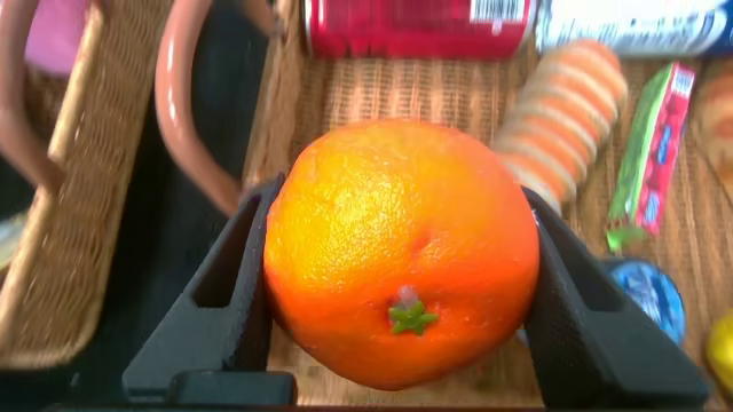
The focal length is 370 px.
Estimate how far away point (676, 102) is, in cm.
25.1
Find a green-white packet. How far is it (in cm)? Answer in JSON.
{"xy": [647, 137], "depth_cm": 24.5}
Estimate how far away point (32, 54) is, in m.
0.245
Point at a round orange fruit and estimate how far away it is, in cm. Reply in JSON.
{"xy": [401, 253], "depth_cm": 7.9}
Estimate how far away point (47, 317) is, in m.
0.196
